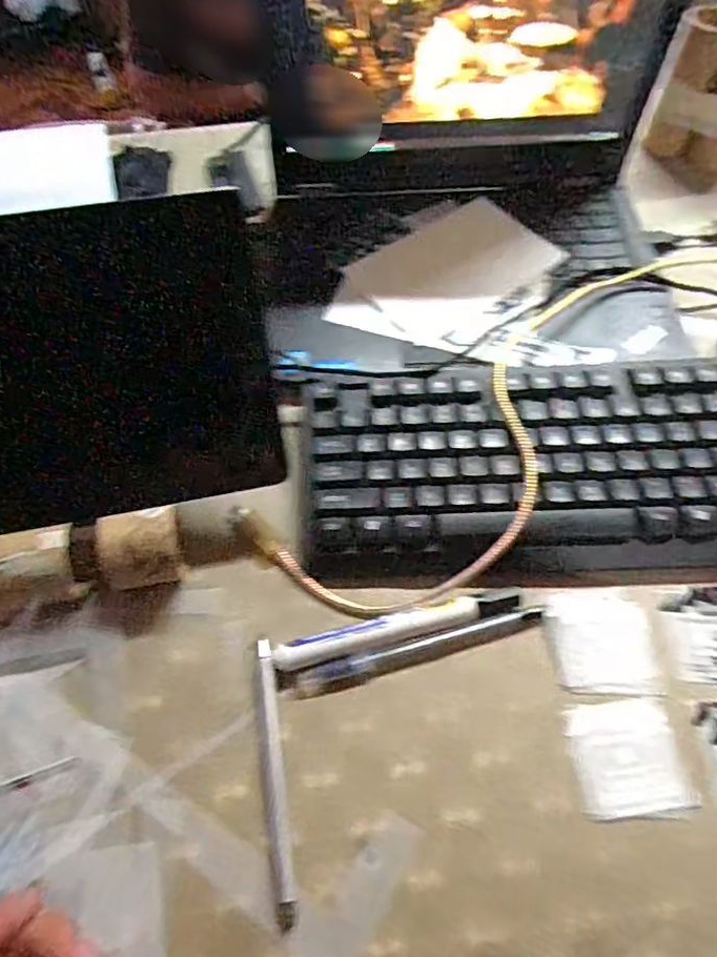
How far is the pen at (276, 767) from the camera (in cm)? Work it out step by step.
Opposite edges: (260, 639), (287, 932)
Physical size parallel to the image plane ≈ 14.8 cm
Apparent size = √((287 - 260)² + (932 - 639)²) = 294 px
Focal length ≈ 580 px
Depth = focal length × physical size / apparent size = 580 × 14.8 / 294 = 29.2 cm
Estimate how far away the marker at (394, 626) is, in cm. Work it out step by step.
Opposite edges: (271, 661), (519, 598)
Physical size parallel to the image plane ≈ 14.4 cm
Apparent size = √((519 - 271)² + (661 - 598)²) = 256 px
Depth = focal length × physical size / apparent size = 580 × 14.4 / 256 = 32.6 cm
